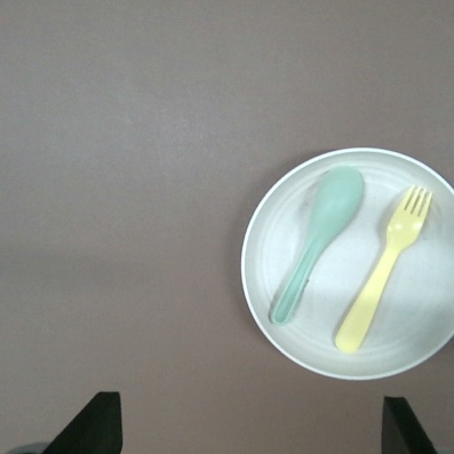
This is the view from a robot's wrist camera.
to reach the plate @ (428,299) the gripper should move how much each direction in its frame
142mm right, then 1mm up, then 233mm forward
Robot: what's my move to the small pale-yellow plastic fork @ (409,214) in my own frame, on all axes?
119mm right, then 76mm up, then 216mm forward
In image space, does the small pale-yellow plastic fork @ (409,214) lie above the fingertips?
yes
